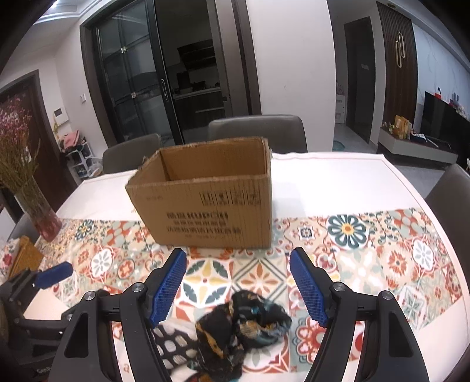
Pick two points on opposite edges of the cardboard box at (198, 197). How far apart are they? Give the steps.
Actual size: about 20.3 cm
Opposite edges: (198, 142), (198, 246)
Apparent size = 246 - 142 = 104 px
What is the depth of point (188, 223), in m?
0.287
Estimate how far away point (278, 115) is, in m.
0.604
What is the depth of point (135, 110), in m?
1.348
